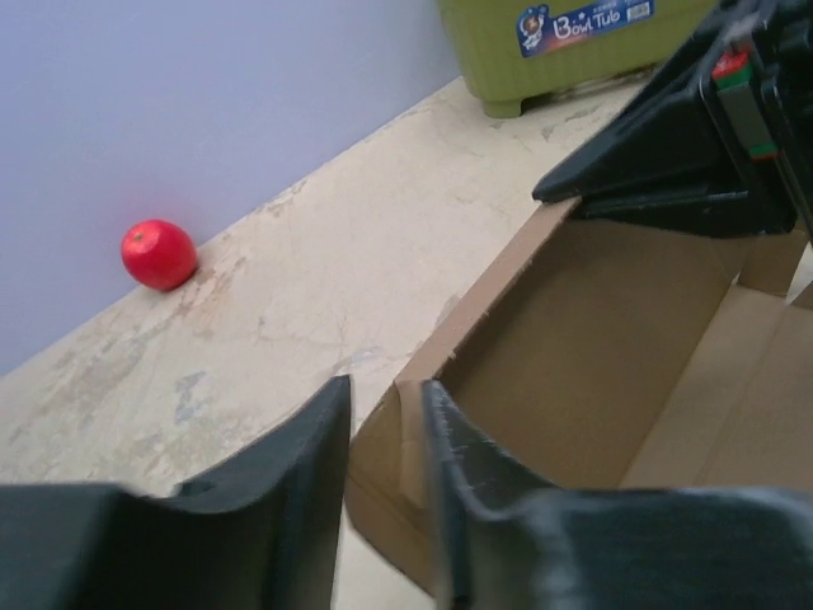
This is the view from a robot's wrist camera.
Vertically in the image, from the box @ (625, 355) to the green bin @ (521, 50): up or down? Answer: up
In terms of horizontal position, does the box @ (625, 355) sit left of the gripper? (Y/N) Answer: N
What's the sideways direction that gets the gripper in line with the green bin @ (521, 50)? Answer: right
